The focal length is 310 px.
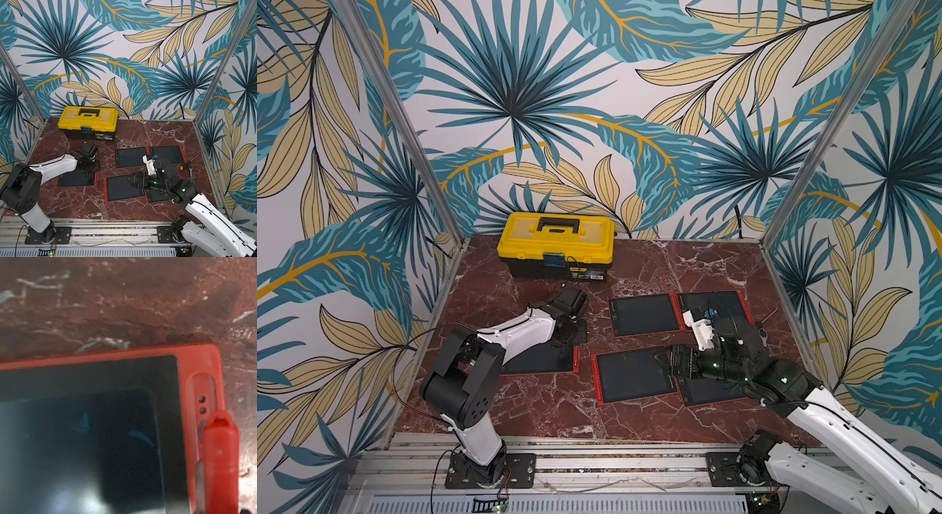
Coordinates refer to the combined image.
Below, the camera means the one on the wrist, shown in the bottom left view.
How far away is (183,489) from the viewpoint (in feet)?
0.381

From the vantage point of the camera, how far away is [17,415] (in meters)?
0.116

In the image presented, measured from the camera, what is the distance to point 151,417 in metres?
0.111

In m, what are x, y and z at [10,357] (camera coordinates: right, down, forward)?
(-0.036, -0.009, 0.115)

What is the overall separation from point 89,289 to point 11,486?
6.7 centimetres

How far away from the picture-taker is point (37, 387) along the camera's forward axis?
0.113m

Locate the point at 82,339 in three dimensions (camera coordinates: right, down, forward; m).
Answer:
(-0.014, -0.015, 0.111)

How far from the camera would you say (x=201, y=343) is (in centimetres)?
10.6

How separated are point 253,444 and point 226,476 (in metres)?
0.042

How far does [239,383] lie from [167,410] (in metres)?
0.028

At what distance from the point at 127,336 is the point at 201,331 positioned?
0.025 metres

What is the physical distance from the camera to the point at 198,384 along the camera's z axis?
0.107 m

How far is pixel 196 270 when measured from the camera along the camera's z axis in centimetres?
10.1

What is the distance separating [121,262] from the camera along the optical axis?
0.339 ft
